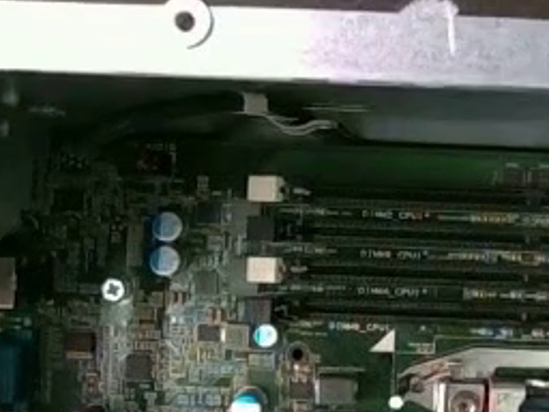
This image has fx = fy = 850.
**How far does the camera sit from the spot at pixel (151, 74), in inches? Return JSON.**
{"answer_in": 3.3}

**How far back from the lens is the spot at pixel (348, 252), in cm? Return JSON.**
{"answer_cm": 22.5}

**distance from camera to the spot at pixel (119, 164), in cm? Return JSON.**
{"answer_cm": 23.5}

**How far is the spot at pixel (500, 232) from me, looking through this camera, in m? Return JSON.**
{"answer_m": 0.221}

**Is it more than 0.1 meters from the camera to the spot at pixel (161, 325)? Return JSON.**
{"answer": true}

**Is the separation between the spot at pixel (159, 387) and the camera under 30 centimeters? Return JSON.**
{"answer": true}

